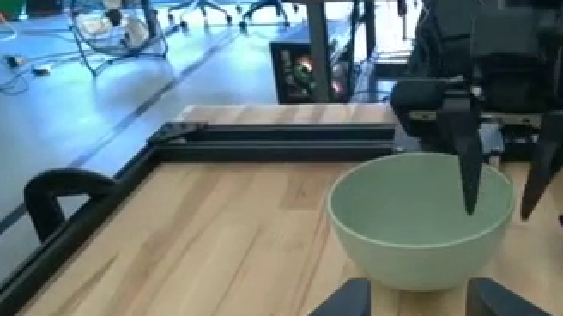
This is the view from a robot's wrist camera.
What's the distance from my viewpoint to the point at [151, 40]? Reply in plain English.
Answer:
The camera sees the point at [151, 40] at a depth of 445.8 centimetres.
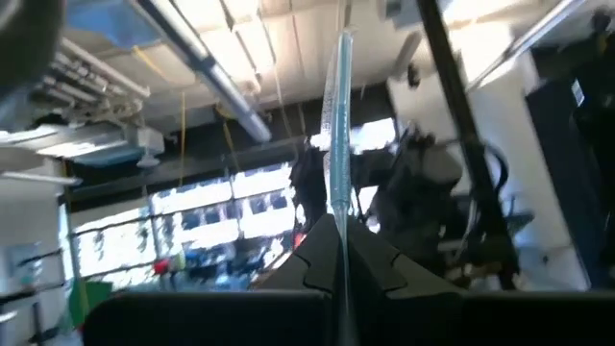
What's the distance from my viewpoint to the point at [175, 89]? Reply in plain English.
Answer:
The camera sees the point at [175, 89] at a depth of 374.4 centimetres.
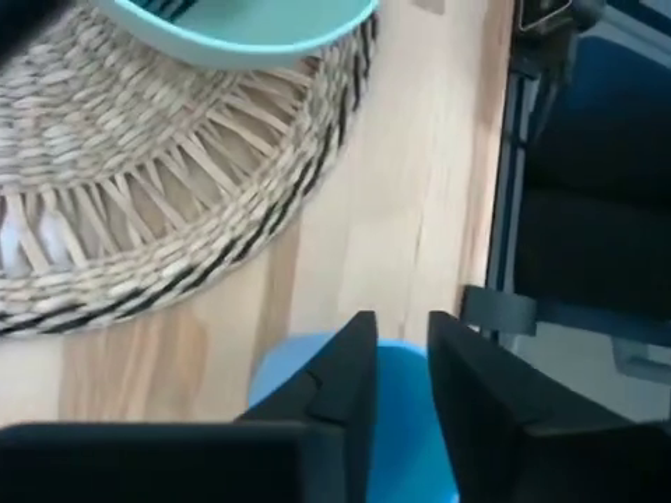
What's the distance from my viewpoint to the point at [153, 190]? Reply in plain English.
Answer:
The camera sees the point at [153, 190] at a depth of 22.8 centimetres.
